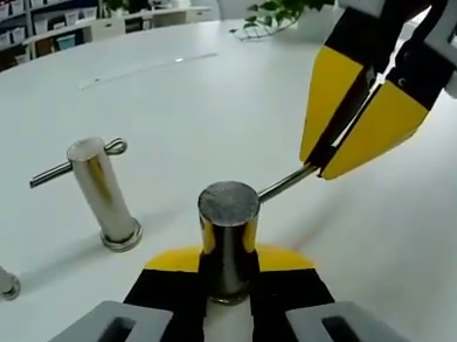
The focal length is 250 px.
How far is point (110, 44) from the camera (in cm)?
71.7
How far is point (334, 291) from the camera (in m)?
0.103
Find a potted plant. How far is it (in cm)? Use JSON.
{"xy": [115, 5], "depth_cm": 259.0}
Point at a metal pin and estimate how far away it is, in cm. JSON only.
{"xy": [228, 203], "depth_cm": 7.9}
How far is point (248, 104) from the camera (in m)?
0.294
